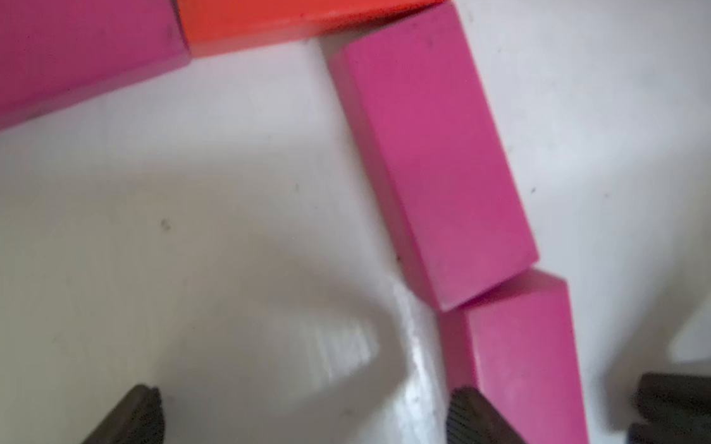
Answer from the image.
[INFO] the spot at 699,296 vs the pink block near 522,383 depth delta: 1 inch.
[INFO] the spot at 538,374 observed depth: 4 inches.
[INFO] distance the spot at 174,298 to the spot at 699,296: 6 inches.
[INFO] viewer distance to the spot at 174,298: 4 inches.
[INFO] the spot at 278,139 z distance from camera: 4 inches.
